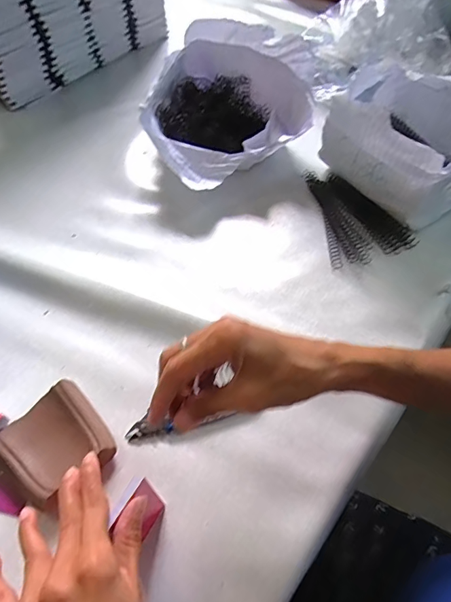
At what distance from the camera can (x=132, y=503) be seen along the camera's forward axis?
28.9 centimetres

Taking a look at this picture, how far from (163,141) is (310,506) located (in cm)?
48.5

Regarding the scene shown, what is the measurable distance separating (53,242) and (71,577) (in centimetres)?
42.2

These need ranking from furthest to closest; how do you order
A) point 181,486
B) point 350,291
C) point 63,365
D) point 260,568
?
point 350,291 > point 63,365 > point 181,486 > point 260,568

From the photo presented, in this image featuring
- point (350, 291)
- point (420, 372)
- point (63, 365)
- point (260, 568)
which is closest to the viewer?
point (420, 372)

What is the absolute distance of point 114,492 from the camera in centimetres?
36.3

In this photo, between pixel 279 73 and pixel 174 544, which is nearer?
pixel 174 544

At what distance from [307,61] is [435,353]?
465 millimetres

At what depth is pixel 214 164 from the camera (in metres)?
0.576

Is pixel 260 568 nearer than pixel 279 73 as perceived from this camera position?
Yes

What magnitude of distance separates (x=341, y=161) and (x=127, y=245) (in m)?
0.309

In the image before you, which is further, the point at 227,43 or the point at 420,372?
the point at 227,43

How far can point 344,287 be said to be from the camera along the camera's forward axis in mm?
494

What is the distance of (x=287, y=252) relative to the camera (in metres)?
0.534

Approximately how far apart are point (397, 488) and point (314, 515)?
0.962 meters

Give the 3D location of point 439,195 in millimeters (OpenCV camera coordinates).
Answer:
(259, -128, 508)

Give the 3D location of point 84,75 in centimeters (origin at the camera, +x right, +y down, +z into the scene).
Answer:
(-28.4, -45.4, 84.7)

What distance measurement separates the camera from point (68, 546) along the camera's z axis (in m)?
0.259

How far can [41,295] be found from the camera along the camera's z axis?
49.8 cm

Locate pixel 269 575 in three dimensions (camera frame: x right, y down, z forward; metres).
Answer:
(0.035, 0.215, 0.328)

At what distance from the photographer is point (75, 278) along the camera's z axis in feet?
1.660

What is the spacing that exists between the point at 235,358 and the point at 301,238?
309 millimetres

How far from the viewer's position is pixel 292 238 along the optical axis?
54.9cm
